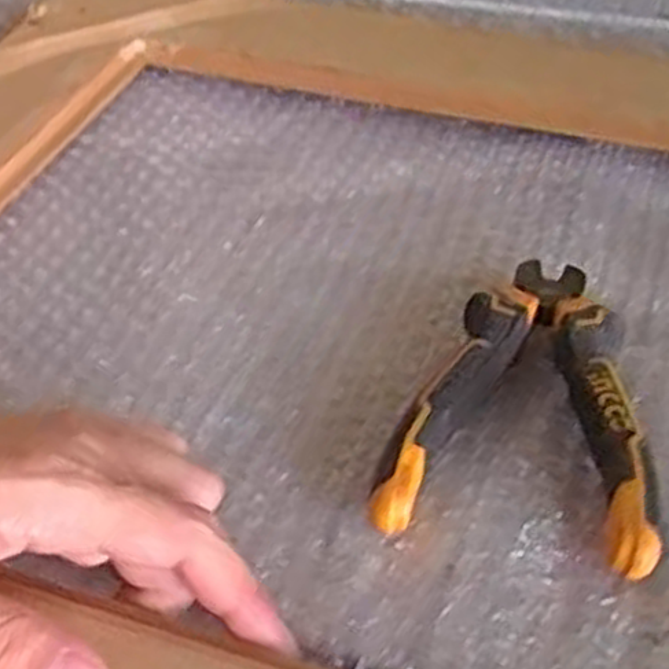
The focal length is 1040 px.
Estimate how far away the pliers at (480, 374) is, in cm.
35.9
